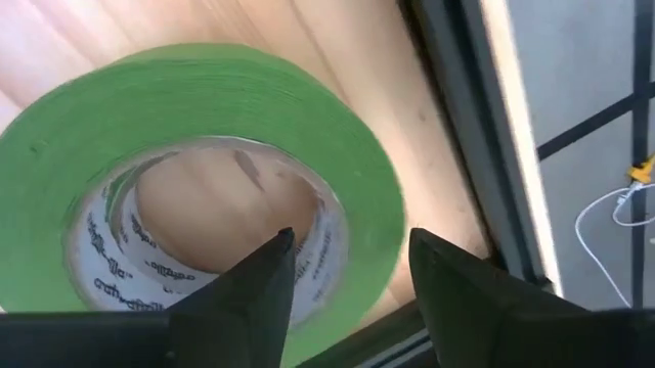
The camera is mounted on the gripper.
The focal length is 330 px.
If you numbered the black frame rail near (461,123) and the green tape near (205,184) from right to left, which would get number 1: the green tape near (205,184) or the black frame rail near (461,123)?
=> the black frame rail
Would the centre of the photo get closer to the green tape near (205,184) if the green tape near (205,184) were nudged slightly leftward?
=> no
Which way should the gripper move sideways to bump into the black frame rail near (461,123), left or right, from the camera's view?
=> right
